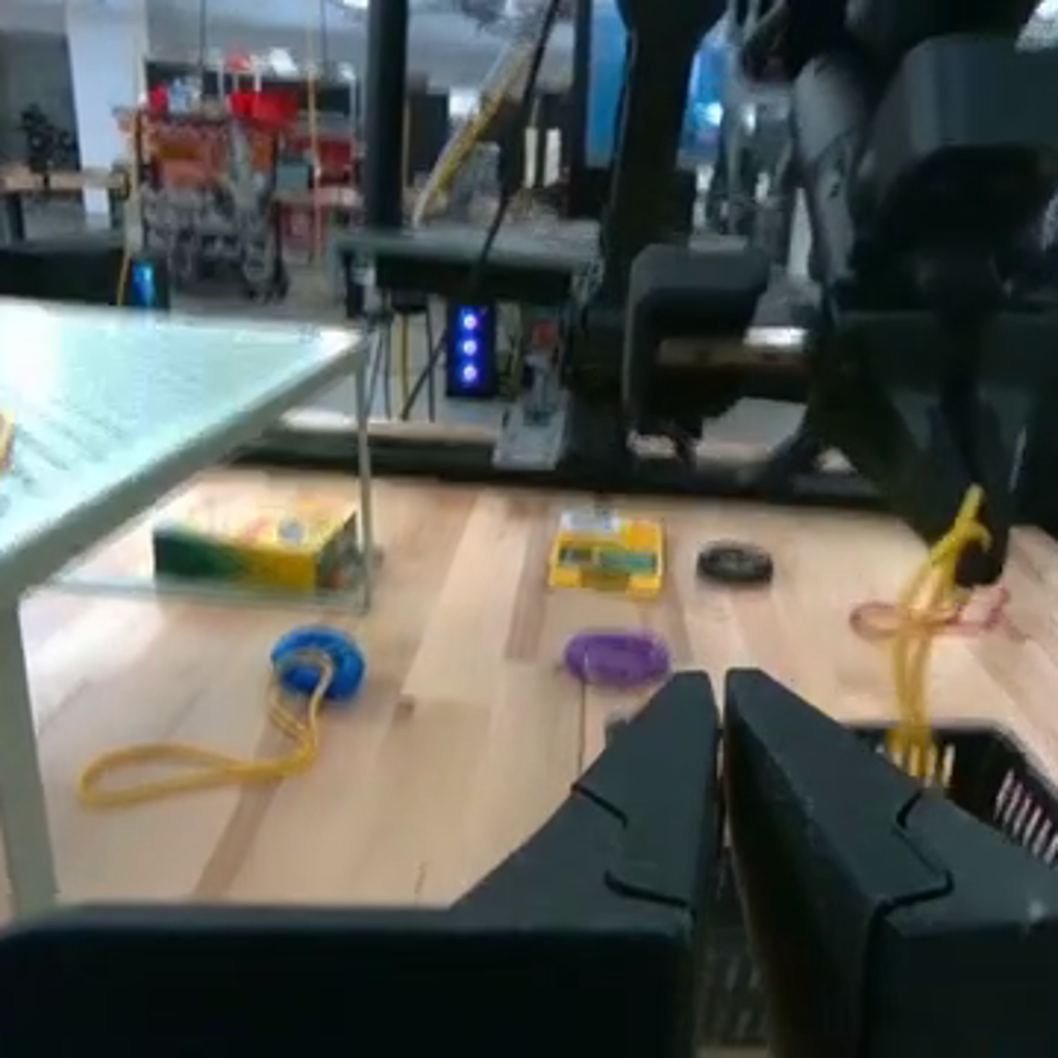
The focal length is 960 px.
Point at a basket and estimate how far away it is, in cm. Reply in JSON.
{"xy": [994, 783], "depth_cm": 35.4}
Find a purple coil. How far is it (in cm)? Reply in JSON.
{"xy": [615, 659], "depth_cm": 50.2}
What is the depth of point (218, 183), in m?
3.833
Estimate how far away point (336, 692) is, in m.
0.453
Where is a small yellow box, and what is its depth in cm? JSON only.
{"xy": [609, 548], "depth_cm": 64.8}
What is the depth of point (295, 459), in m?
0.769
